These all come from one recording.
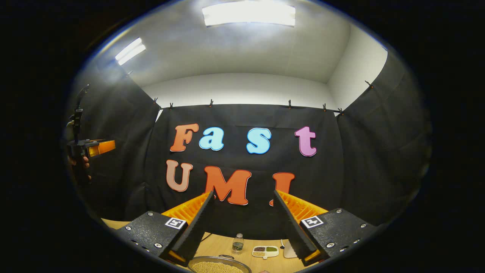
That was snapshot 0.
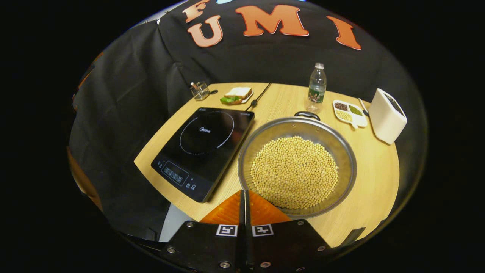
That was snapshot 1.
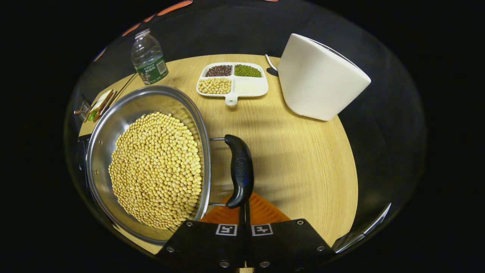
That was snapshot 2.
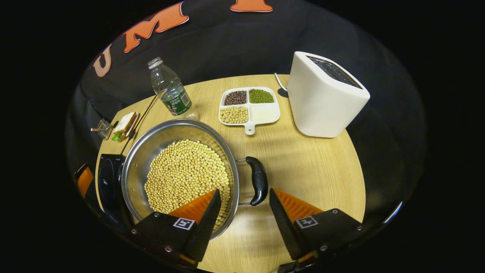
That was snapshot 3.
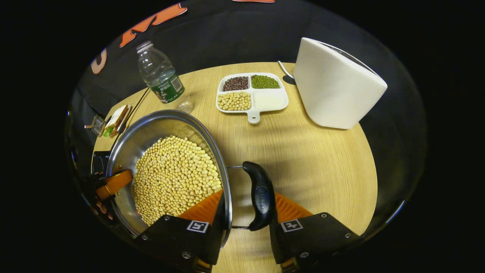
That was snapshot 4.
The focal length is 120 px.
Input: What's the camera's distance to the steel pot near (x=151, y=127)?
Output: 0.192 m
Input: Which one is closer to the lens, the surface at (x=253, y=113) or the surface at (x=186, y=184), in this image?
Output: the surface at (x=186, y=184)
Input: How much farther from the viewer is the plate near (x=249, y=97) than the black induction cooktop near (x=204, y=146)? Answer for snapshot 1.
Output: 0.198 m
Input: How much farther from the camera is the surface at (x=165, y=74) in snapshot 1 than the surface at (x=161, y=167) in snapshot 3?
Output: 0.451 m
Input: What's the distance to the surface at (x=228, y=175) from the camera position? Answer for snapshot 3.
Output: 0.227 m
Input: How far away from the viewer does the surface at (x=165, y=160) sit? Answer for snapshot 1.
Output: 0.324 m
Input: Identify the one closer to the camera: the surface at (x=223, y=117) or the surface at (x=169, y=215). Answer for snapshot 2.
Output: the surface at (x=169, y=215)
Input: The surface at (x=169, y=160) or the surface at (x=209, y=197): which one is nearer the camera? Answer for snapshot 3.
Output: the surface at (x=209, y=197)
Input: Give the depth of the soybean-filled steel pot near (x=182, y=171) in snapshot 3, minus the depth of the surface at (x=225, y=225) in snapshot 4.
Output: 0.149 m
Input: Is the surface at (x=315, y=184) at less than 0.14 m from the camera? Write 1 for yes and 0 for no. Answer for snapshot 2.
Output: 0
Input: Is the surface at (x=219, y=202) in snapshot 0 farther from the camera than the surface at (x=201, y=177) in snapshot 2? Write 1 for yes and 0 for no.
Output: 1
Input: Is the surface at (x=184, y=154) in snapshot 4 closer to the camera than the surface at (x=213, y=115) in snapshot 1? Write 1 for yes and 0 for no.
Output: 1
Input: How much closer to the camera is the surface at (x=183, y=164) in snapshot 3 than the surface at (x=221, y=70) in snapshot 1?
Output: 0.426 m
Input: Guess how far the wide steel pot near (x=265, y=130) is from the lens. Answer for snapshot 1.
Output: 0.289 m
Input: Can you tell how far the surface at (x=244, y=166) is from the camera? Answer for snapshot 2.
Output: 0.111 m
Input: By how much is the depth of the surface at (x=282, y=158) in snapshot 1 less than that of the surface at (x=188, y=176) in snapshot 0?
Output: 0.489 m
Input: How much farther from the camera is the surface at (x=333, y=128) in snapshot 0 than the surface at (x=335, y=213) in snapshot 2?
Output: 0.562 m
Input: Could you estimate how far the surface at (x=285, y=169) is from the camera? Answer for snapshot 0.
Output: 0.689 m
